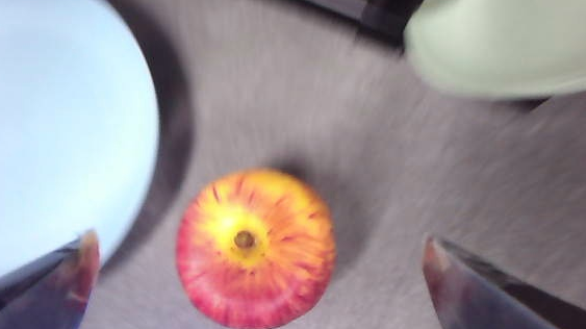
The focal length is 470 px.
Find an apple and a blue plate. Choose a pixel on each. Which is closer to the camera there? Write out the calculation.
Apple: at (256, 248), depth ≈ 18.9 cm
Blue plate: at (41, 107), depth ≈ 27.8 cm
Depths: 18.9 < 27.8
Closer to the camera: apple
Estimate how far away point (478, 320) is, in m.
0.084
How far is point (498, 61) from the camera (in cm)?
19.8
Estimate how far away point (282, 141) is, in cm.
26.2
